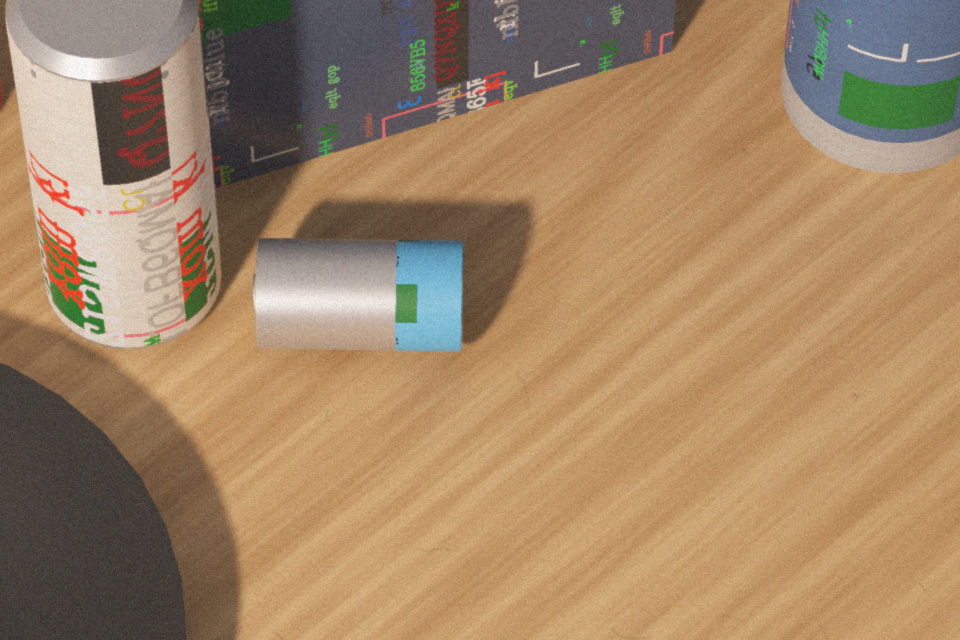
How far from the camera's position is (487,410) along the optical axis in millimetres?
1077

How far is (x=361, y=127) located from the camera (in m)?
1.127

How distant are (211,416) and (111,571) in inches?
2.76

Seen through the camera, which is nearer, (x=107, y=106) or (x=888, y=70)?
(x=107, y=106)

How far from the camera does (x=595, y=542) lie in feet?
3.445

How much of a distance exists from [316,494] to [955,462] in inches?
7.40

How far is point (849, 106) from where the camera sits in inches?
43.70

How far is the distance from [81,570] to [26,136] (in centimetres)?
12.4

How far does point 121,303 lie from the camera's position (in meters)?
1.065

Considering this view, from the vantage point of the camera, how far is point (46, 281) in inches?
42.70

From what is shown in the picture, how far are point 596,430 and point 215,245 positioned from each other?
0.126 meters

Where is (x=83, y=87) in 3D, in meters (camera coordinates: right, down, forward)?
(-0.107, -0.063, 0.984)

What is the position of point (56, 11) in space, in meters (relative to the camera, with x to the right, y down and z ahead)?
(-0.115, -0.084, 0.990)

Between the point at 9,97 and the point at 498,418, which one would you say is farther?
the point at 9,97

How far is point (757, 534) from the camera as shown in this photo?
1052mm

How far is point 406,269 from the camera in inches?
41.97
